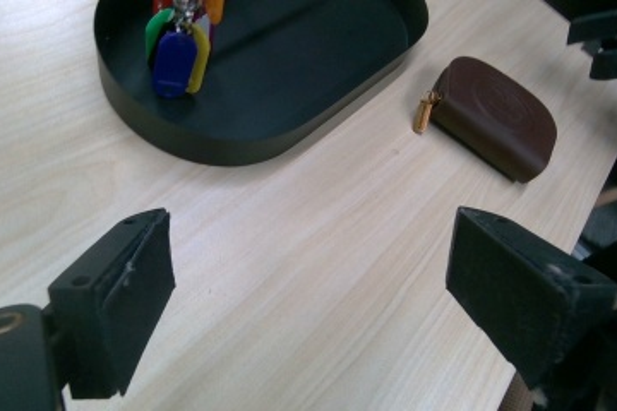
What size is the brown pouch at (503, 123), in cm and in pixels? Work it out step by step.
True size ≈ 10.5 cm
Edges: (434, 89), (552, 148)
Size in pixels = √((552 − 434)² + (148 − 89)²) = 132 px
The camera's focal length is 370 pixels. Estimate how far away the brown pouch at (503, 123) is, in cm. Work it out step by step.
Distance from the camera = focal length × true size / size in pixels = 370 × 10.5 / 132 = 29.4 cm
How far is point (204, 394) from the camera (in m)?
0.176
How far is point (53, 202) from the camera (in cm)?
19.3
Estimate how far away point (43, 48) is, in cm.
23.0
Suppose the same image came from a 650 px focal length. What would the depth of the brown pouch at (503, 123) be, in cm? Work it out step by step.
Distance from the camera = focal length × true size / size in pixels = 650 × 10.5 / 132 = 51.7 cm
